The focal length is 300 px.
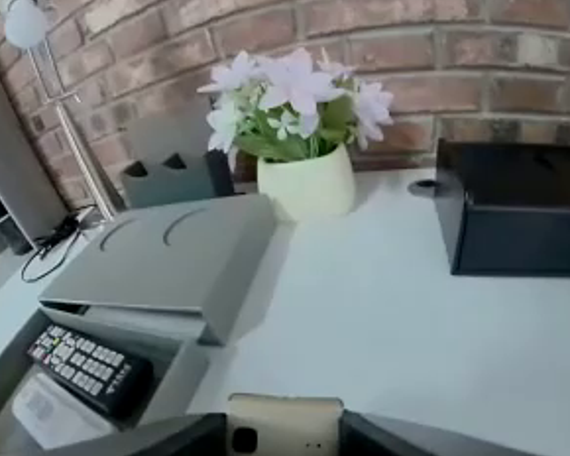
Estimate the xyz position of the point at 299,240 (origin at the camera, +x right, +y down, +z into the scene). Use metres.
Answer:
(0.017, 0.015, 0.343)

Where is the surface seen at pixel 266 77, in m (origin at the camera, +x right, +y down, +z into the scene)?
(-0.018, -0.148, 0.282)

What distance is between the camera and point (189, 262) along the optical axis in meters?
0.267

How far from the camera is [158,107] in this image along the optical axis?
488mm

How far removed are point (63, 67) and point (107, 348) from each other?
1.840 feet

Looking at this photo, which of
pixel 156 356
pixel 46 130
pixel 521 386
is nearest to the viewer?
pixel 521 386

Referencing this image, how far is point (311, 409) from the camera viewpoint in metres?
0.092

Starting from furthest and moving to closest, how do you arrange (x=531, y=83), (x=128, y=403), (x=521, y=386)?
1. (x=531, y=83)
2. (x=128, y=403)
3. (x=521, y=386)

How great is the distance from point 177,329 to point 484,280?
282 millimetres

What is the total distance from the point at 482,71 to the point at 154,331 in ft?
1.610

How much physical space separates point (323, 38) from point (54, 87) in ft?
1.382

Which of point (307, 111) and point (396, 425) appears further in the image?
point (307, 111)

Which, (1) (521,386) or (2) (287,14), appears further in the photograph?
(2) (287,14)

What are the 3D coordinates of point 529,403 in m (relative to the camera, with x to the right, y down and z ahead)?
(0.161, 0.108, 0.139)

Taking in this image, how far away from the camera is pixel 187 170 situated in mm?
385

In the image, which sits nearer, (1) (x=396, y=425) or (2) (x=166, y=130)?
(1) (x=396, y=425)

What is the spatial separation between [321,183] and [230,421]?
29.1 cm

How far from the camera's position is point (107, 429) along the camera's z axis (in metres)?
0.164

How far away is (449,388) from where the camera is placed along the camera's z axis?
16.5 centimetres

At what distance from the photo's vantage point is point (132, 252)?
1.022 ft

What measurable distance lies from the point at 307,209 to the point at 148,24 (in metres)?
0.389

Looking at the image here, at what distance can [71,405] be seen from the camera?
0.182 m

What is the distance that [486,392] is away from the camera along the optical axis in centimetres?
15.5
